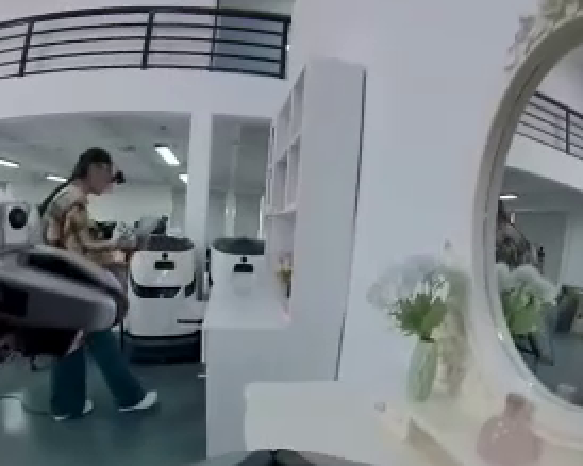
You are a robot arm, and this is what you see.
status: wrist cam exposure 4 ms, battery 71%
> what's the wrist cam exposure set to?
4 ms
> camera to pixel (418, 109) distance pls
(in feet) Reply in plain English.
The distance from the camera to pixel (418, 109) is 2.9 feet.
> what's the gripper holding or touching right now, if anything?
nothing that I can see
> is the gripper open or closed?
can't tell, the jaws aren't clearly visible
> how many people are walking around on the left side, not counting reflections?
one
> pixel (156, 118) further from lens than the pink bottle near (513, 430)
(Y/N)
Y
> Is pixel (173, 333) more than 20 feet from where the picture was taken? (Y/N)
N
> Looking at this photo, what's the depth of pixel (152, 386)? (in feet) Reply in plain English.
The camera sees pixel (152, 386) at a depth of 6.6 feet.
